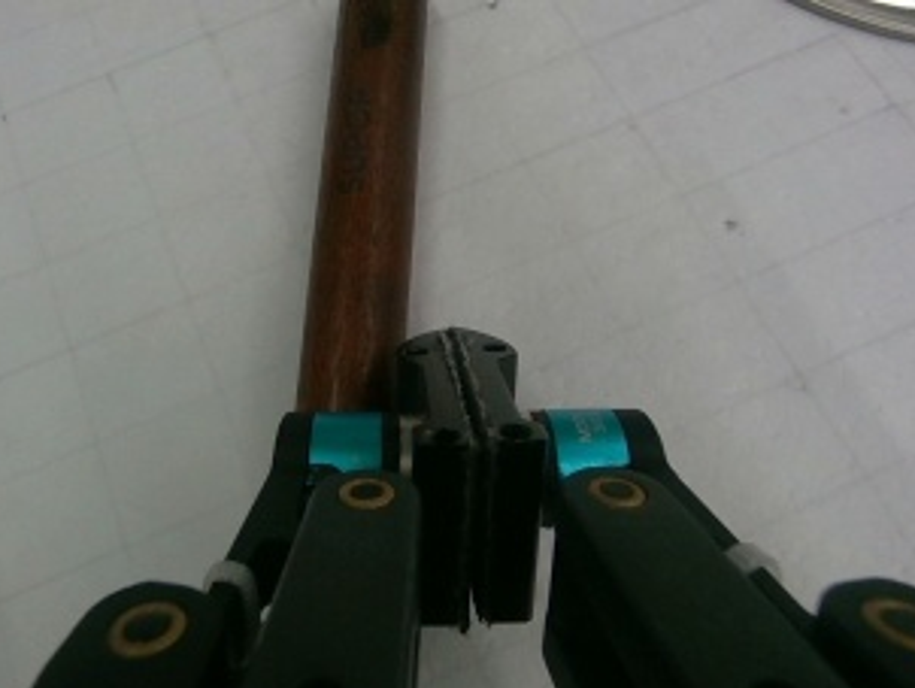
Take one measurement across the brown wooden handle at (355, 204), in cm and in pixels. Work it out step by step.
True size ≈ 1.4 cm
Edge pixels: (321, 201), (414, 211)
Size in the image = √((414 − 321)² + (211 − 201)²) = 94 px
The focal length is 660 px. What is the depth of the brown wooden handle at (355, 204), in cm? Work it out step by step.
Depth = focal length × true size / size in the image = 660 × 1.4 / 94 = 9.8 cm
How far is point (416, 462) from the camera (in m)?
0.074
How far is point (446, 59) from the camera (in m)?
0.138
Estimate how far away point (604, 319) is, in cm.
11.8
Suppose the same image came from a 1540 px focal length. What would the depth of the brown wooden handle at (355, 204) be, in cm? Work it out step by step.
Depth = focal length × true size / size in the image = 1540 × 1.4 / 94 = 22.9 cm
